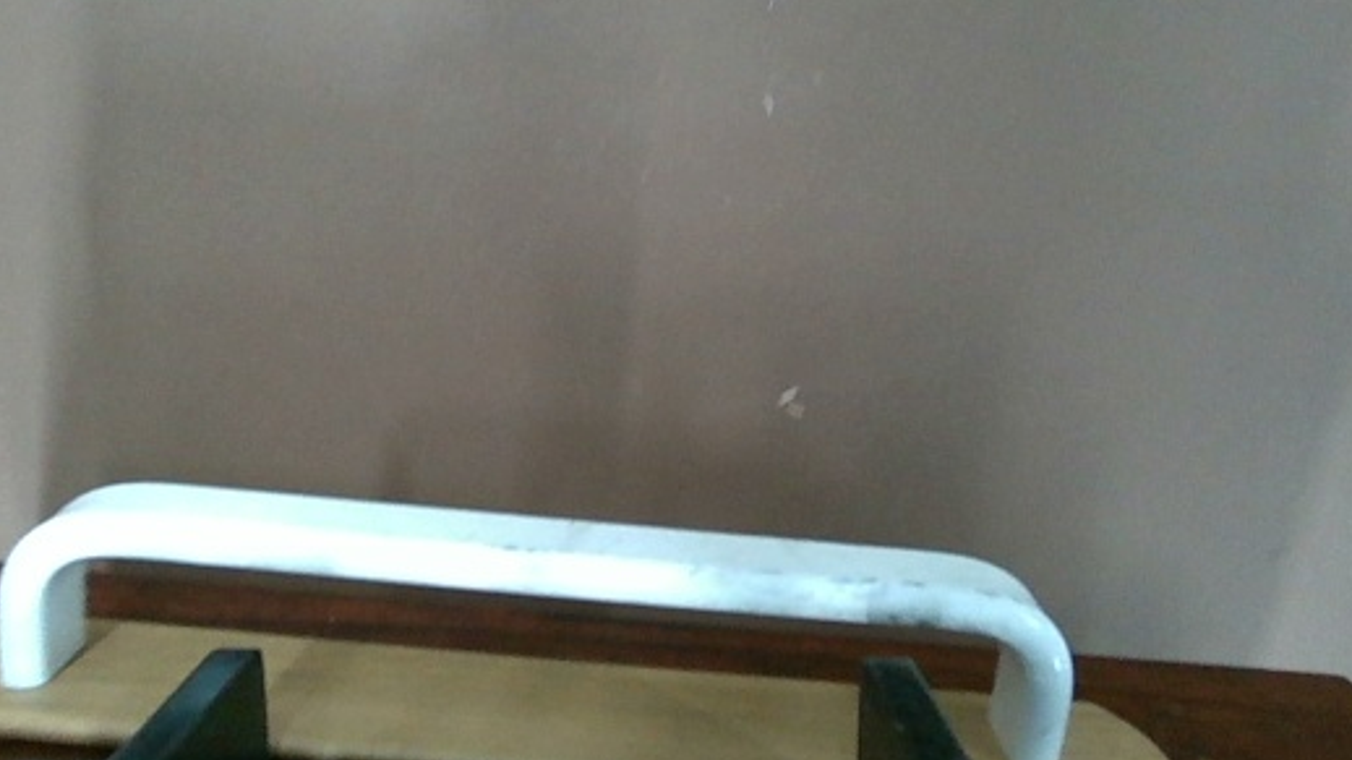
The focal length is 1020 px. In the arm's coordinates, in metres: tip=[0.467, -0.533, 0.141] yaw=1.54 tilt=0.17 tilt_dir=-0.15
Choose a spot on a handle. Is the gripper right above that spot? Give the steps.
Handle: at (538, 565)
Going straight down, the gripper lands at: (560, 709)
Error right in the image ≈ -0.002 m
Error up in the image ≈ 0.028 m
Image right, in the arm's axes = (cos(yaw), sin(yaw)) = (cos(1.54), sin(1.54)) = (0.031, 1.000)
Image up, in the arm's axes = (-sin(yaw), cos(yaw)) = (-1.000, 0.031)
Move = error right × image right + error up × image up = -0.002 × (0.031, 1.000) + 0.028 × (-1.000, 0.031) = (-0.028, -0.001) m
Goal = tip + move = (0.467, -0.533) + (-0.028, -0.001) = (0.439, -0.534) m
Distance to move = √((-0.028)² + (-0.001)²) = 0.028 m
Lined up (within 0.02 m)? 0.028 ≥ 0.02, so no
